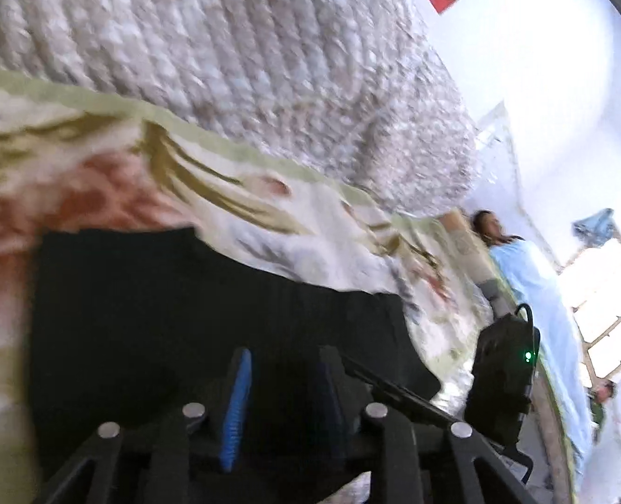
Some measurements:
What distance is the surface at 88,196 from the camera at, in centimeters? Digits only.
17.4
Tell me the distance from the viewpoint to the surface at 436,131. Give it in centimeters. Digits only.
70.5
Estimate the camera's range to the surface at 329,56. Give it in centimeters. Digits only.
41.4
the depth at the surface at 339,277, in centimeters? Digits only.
39.6
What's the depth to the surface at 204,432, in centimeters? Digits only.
6.5
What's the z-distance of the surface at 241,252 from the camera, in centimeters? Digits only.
28.1
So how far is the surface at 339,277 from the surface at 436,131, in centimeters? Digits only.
58.6
